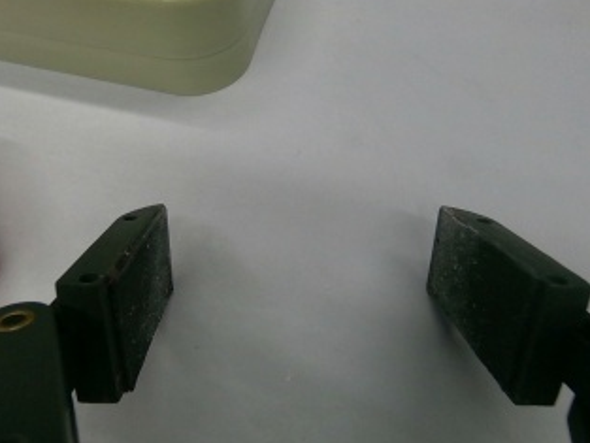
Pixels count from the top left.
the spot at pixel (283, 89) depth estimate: 13.7 centimeters
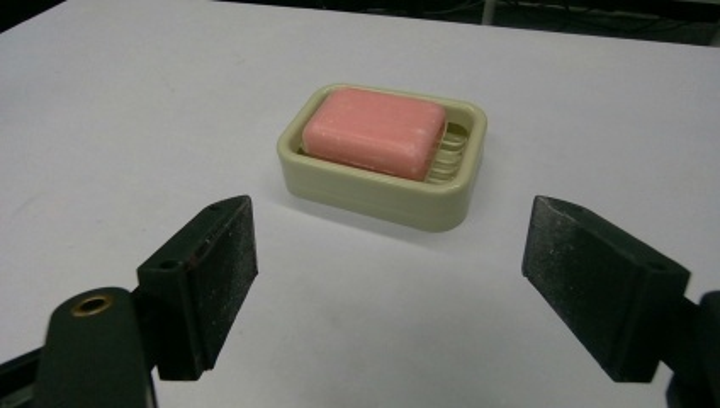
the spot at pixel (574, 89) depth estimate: 29.1 centimeters
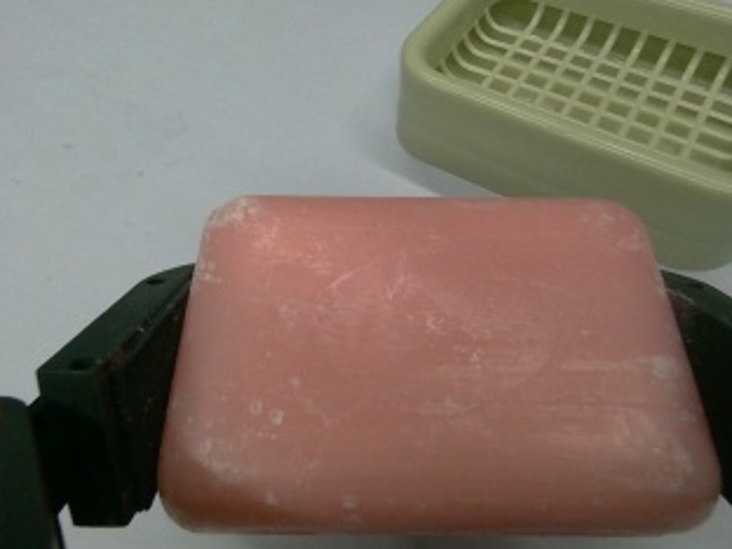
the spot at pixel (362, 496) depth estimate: 6.2 centimeters
